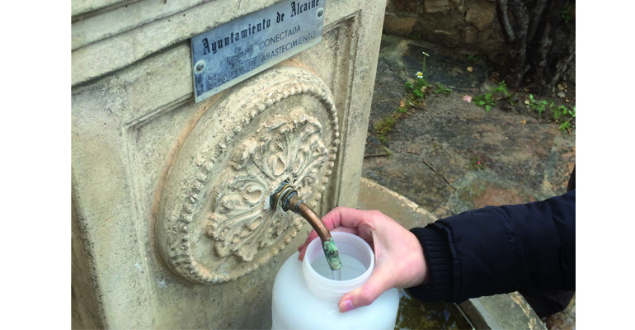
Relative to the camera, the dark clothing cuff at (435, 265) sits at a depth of 1.018 meters.
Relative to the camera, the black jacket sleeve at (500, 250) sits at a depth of 1.030 meters.
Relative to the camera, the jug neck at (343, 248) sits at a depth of 1.032 meters.
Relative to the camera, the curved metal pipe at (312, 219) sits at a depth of 0.967 meters.
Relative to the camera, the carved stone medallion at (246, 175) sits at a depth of 0.936 meters.
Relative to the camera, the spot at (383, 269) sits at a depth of 0.982 meters.
